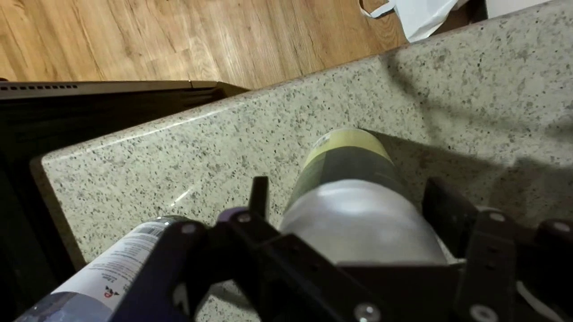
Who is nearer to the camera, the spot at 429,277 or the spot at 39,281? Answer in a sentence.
The spot at 429,277 is nearer.
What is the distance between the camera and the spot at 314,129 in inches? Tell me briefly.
Close to 13.6 inches.
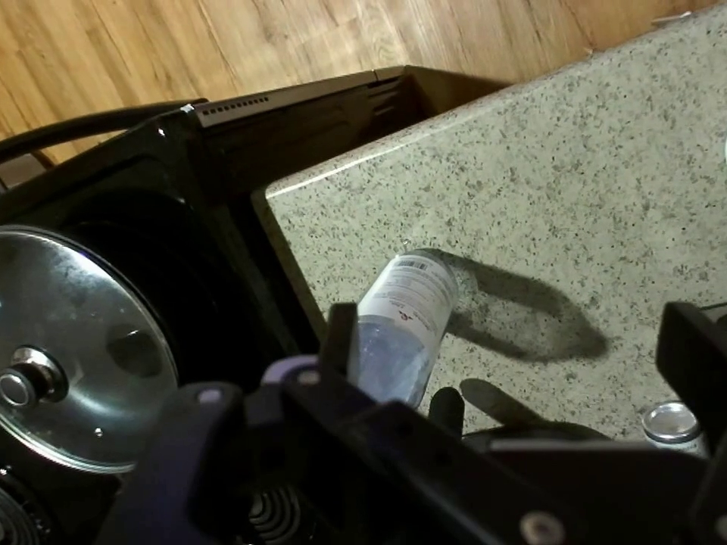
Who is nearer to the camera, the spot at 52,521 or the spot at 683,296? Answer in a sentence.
The spot at 683,296 is nearer.
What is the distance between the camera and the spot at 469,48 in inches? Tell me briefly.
Close to 48.8 inches.
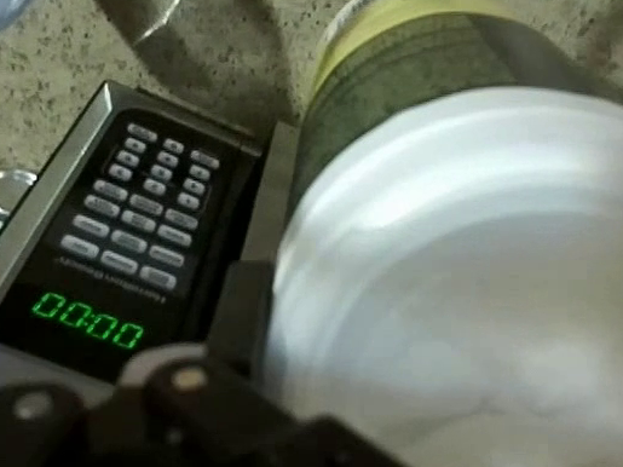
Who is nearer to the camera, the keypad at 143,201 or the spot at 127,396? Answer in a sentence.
The spot at 127,396 is nearer.
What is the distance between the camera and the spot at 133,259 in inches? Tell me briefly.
Close to 16.4 inches.
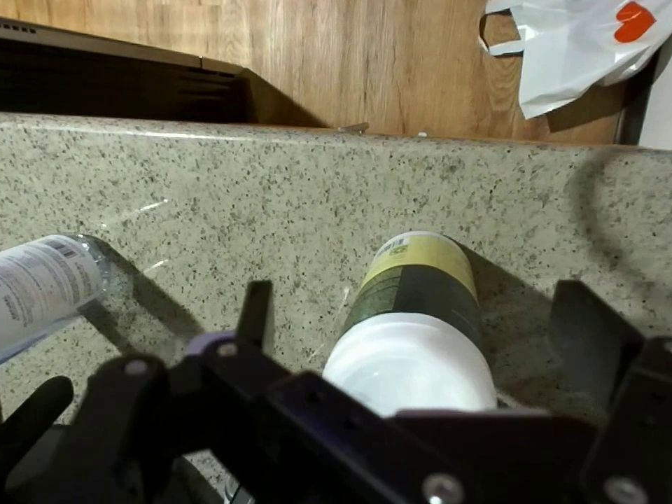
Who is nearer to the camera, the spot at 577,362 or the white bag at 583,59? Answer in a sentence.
The spot at 577,362 is nearer.
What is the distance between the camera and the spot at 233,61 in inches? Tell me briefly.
Close to 49.8 inches.
